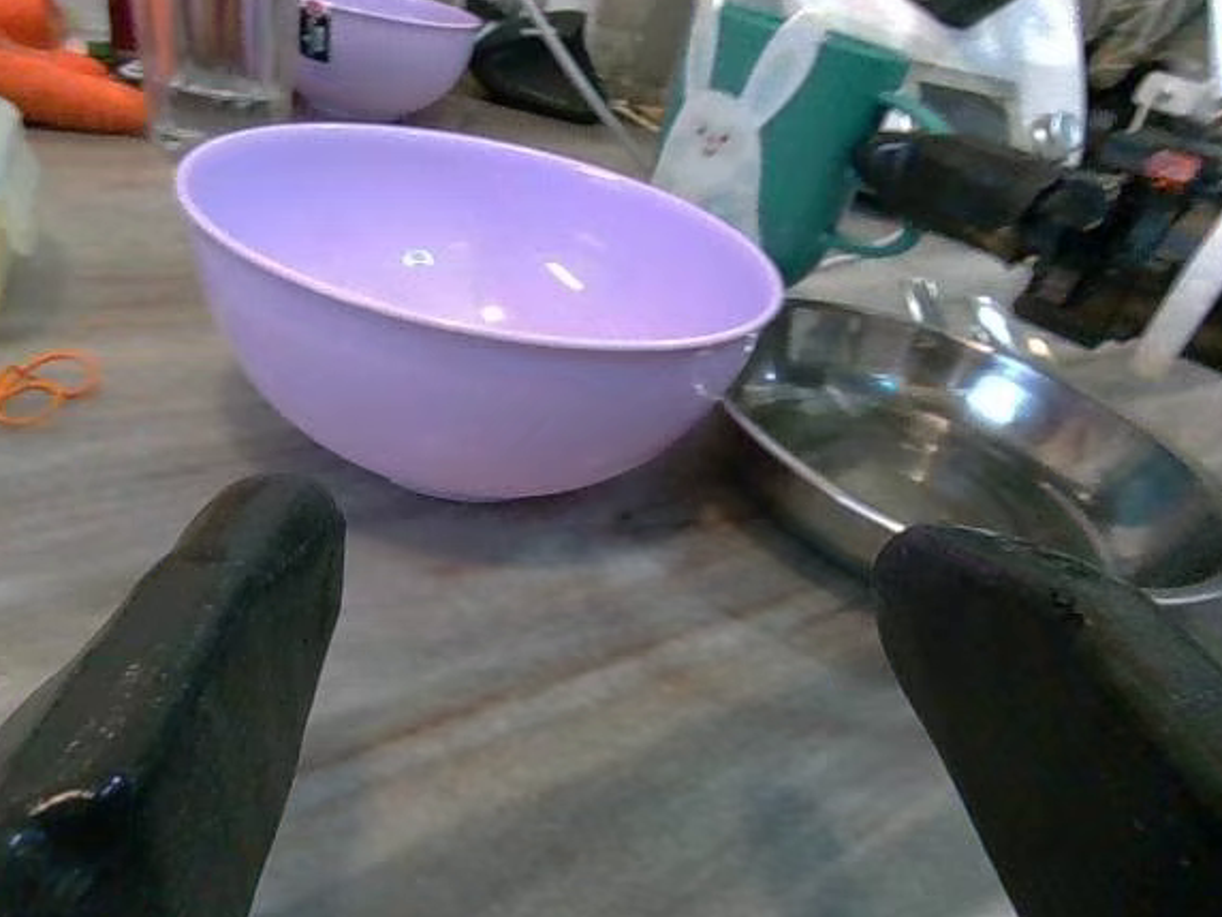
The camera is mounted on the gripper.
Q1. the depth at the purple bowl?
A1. 26.2 centimetres.

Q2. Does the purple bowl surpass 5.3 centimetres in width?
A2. Yes.

